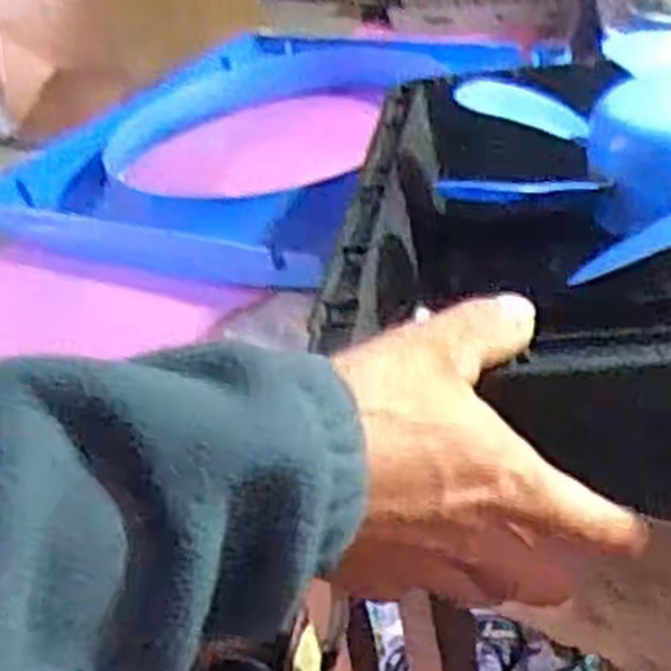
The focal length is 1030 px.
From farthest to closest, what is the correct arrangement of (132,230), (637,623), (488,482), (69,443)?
(132,230) → (637,623) → (488,482) → (69,443)

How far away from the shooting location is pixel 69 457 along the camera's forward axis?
10.07 inches

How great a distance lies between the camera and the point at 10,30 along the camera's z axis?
909 millimetres

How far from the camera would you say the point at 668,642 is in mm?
558

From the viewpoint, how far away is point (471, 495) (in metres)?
0.326

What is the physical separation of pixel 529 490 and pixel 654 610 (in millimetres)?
268

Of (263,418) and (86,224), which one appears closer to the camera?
(263,418)

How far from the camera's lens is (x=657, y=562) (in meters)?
0.540

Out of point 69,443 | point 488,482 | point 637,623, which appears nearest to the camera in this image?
point 69,443

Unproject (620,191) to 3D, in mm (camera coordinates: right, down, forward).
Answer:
(130, -66, 461)

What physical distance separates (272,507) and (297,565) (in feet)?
0.070

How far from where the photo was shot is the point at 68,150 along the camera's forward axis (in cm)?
80.5

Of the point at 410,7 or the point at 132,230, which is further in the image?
the point at 410,7

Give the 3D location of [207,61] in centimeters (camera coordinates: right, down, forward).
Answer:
(-11.4, -24.5, 94.0)

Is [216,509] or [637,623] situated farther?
[637,623]

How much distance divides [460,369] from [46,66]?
0.703m

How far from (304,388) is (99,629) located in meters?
0.082

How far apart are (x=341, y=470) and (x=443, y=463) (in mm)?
46

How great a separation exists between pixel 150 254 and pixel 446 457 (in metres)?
0.488

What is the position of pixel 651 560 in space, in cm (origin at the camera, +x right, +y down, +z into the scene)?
(17.1, 12.2, 54.3)

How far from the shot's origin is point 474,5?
984mm

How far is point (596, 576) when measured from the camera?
0.570 meters

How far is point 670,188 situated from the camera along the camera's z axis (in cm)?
44.1
